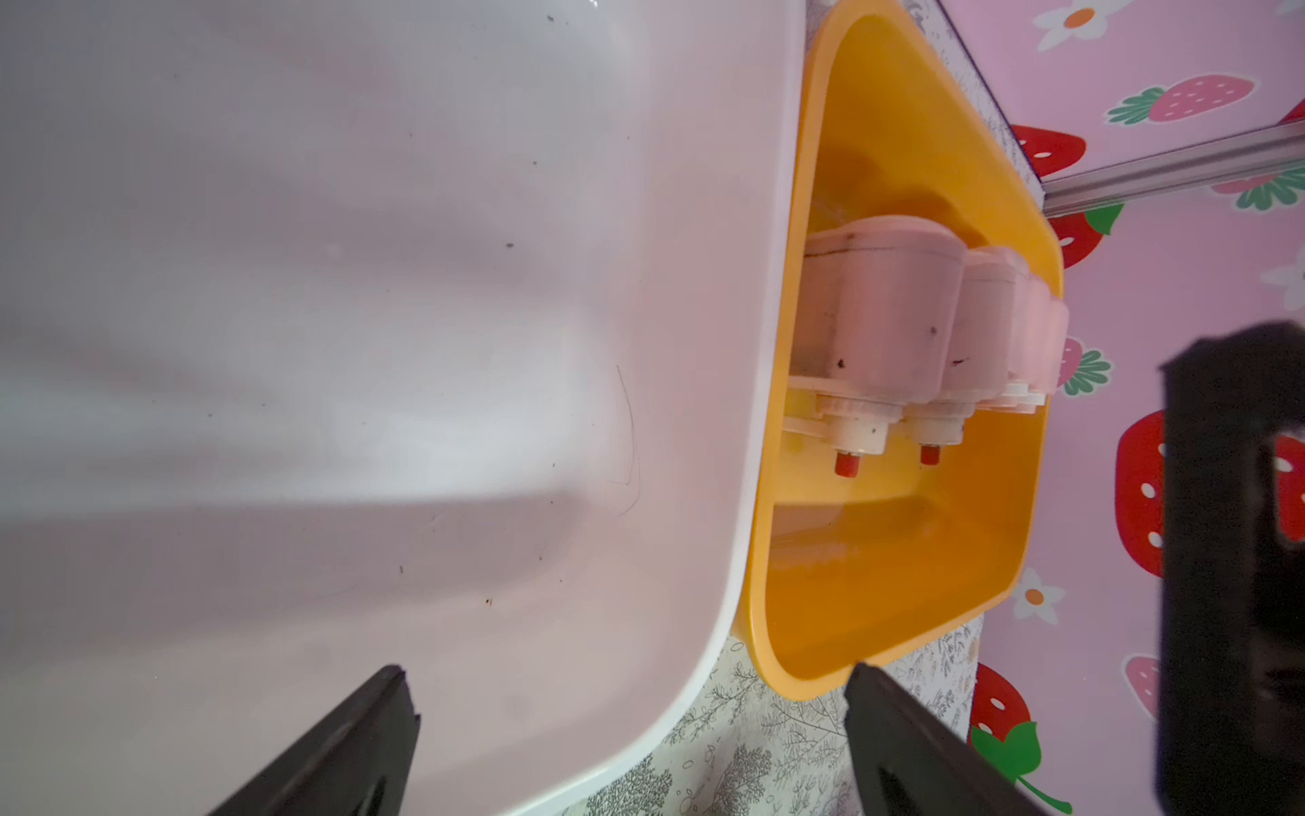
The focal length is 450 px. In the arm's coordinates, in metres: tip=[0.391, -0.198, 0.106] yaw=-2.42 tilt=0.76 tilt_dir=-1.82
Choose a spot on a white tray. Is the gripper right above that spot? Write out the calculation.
White tray: pixel (391, 247)
Spot straight below the gripper: (486, 558)
Gap right in the image ≈ -0.027 m
Gap up in the image ≈ 0.097 m
Image right, in the arm's axes = (cos(yaw), sin(yaw)) = (cos(-2.42), sin(-2.42)) = (-0.751, -0.661)
Image up, in the arm's axes = (-sin(yaw), cos(yaw)) = (0.661, -0.751)
Move = gap right × image right + gap up × image up = -0.027 × (-0.751, -0.661) + 0.097 × (0.661, -0.751) = (0.084, -0.055) m
New position = tip + move = (0.391, -0.198) + (0.084, -0.055) = (0.475, -0.253) m
Distance to move = √(0.084² + (-0.055)²) = 0.100 m
Lined up (within 0.02 m)? 0.100 ≥ 0.02, so no
